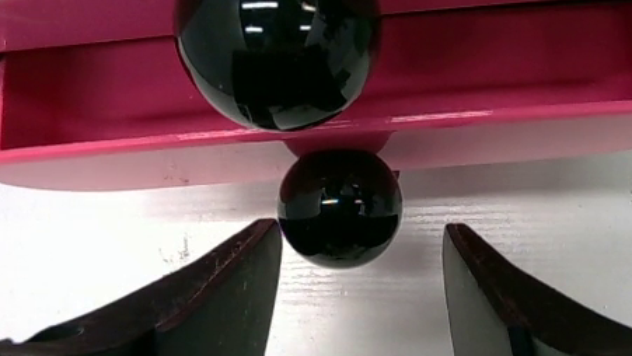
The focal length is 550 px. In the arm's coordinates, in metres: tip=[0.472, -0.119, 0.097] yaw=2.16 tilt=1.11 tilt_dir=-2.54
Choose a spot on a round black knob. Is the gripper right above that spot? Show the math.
Round black knob: pixel (341, 198)
Going straight down, the gripper lands at: (360, 233)
Offset right in the picture ≈ -0.003 m
Offset up in the picture ≈ 0.004 m
Picture right, in the arm's axes = (cos(yaw), sin(yaw)) = (cos(2.16), sin(2.16)) = (-0.556, 0.831)
Picture up, in the arm's axes = (-sin(yaw), cos(yaw)) = (-0.831, -0.556)
Move = offset right × picture right + offset up × picture up = -0.003 × (-0.556, 0.831) + 0.004 × (-0.831, -0.556) = (-0.002, -0.005) m
New position = tip + move = (0.472, -0.119) + (-0.002, -0.005) = (0.470, -0.124) m
Length of the move = √((-0.002)² + (-0.005)²) = 0.005 m
Lined up (within 0.02 m)? 0.005 < 0.02, so yes
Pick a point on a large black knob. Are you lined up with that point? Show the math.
Large black knob: pixel (276, 16)
Going straight down, the gripper lands at: (360, 233)
Offset right in the picture ≈ -0.006 m
Offset up in the picture ≈ 0.018 m
Picture right, in the arm's axes = (cos(yaw), sin(yaw)) = (cos(2.16), sin(2.16)) = (-0.556, 0.831)
Picture up, in the arm's axes = (-sin(yaw), cos(yaw)) = (-0.831, -0.556)
Move = offset right × picture right + offset up × picture up = -0.006 × (-0.556, 0.831) + 0.018 × (-0.831, -0.556) = (-0.012, -0.015) m
New position = tip + move = (0.472, -0.119) + (-0.012, -0.015) = (0.460, -0.134) m
Length of the move = √((-0.012)² + (-0.015)²) = 0.019 m
Lined up (within 0.02 m)? 0.019 < 0.02, so yes
